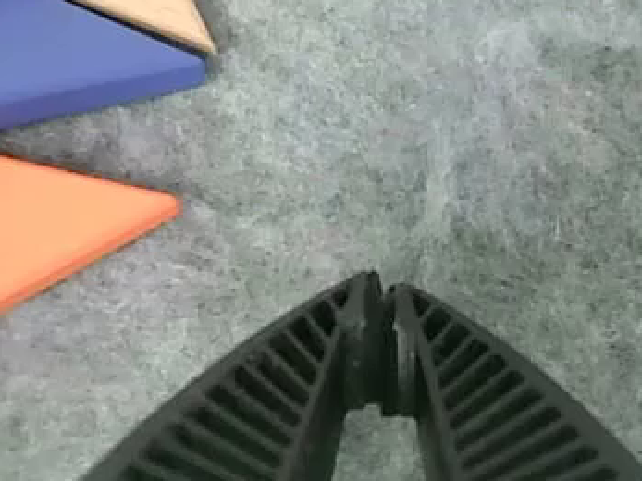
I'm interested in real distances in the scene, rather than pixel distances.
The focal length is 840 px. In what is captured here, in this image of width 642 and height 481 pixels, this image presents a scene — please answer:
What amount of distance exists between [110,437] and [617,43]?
0.118m

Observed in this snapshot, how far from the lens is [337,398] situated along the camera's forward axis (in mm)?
114

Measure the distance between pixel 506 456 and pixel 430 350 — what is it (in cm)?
2.4

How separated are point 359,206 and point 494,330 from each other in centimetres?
3.3

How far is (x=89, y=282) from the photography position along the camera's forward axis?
0.481 feet

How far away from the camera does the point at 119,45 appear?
0.146m

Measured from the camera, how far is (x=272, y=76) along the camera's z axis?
155mm

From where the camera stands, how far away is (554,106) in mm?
158

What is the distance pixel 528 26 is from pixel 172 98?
6.9cm

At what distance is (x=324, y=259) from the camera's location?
0.494ft

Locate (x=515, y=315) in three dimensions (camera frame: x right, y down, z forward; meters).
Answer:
(0.035, 0.014, 0.153)

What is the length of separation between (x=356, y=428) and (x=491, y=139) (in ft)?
0.189

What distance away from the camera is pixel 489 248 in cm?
15.4

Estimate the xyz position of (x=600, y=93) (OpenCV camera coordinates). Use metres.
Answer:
(0.055, -0.029, 0.160)

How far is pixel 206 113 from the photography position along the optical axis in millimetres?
153

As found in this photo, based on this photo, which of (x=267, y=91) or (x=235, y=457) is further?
(x=267, y=91)

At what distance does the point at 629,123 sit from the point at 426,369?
7.8 cm

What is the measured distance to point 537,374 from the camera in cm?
10.3

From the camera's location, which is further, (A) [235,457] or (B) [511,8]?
(B) [511,8]

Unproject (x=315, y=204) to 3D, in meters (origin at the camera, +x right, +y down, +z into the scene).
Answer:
(-0.001, -0.006, 0.152)

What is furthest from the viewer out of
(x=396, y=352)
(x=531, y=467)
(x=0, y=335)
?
(x=0, y=335)

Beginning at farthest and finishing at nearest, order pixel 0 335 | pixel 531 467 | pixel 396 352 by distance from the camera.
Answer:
pixel 0 335 > pixel 396 352 > pixel 531 467

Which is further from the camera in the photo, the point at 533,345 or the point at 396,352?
the point at 533,345
